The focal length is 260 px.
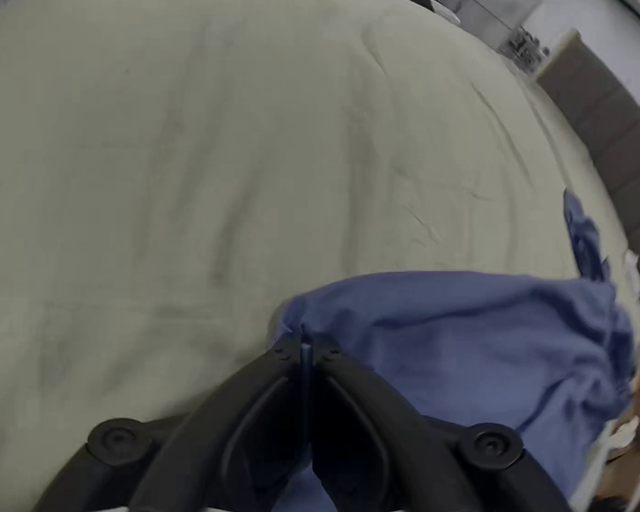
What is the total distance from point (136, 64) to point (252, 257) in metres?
0.169

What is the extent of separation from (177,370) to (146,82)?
16.9 cm

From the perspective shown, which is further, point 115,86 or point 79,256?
point 115,86

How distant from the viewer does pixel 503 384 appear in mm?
140

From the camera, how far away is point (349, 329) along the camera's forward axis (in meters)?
0.119

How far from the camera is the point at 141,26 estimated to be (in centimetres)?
13.4

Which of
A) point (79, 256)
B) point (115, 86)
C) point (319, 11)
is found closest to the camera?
point (79, 256)

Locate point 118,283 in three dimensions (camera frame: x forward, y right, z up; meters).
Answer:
(0.085, -0.080, -0.013)

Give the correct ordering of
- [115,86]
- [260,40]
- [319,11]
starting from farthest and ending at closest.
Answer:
[319,11]
[260,40]
[115,86]

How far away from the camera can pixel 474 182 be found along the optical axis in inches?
7.49

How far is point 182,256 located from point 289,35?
22.5cm

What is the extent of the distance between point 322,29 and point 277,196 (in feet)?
0.762

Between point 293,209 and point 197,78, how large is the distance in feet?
0.378

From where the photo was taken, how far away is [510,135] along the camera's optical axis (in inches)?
10.93

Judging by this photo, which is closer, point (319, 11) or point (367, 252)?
point (367, 252)

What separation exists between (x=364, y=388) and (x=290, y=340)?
0.130ft

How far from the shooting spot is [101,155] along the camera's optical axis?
9.6 centimetres

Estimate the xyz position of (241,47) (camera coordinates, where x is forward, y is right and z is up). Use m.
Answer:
(0.158, -0.062, 0.165)

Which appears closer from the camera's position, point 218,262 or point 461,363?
point 218,262

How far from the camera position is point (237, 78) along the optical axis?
0.143m

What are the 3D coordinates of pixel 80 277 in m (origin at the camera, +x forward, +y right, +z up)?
(0.079, -0.099, -0.013)

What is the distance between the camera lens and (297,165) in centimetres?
13.4

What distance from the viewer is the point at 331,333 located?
0.114m
